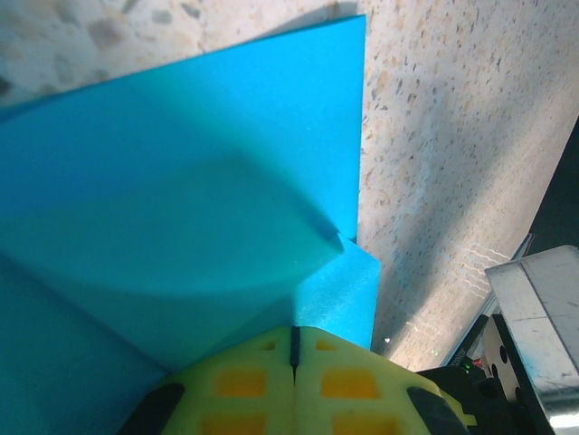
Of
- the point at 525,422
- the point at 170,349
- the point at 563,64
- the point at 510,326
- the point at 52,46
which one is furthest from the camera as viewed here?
the point at 563,64

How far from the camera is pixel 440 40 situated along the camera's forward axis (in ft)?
0.315

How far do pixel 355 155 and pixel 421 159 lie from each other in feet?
0.145

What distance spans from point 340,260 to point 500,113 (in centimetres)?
13.1

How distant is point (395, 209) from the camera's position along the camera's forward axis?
0.386 ft

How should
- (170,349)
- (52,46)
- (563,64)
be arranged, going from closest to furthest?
1. (52,46)
2. (170,349)
3. (563,64)

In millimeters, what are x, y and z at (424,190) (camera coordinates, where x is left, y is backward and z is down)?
(-50, -131, -10)

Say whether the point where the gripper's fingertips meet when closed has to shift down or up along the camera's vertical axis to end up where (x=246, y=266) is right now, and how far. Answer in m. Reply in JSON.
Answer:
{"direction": "up", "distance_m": 0.024}

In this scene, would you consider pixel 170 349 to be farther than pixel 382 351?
No

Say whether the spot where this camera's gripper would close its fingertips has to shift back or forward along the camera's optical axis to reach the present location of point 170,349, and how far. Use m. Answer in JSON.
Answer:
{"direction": "back", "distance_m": 0.029}

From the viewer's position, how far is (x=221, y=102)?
52mm

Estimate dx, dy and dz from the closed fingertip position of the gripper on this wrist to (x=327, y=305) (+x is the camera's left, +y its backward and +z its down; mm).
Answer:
(-9, -3, -10)

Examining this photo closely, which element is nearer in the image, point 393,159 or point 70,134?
point 70,134

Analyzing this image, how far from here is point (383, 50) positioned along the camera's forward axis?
78 mm

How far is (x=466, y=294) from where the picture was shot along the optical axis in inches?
11.87

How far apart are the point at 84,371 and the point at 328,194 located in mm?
57

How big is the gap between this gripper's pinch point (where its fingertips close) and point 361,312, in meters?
0.028

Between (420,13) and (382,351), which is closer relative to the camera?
(420,13)

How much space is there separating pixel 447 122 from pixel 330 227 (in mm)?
67

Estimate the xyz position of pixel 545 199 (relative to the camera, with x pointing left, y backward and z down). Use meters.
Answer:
(-0.409, -0.556, -0.027)

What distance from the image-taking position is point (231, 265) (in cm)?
6.7

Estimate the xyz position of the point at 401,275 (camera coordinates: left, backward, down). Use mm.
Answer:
(-47, -149, 25)

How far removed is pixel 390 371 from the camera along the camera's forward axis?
6.7 centimetres

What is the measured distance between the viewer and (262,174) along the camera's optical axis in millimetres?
64

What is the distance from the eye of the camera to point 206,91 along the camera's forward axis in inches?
1.96

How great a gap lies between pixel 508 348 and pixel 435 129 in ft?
0.293

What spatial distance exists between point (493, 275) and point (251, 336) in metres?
0.068
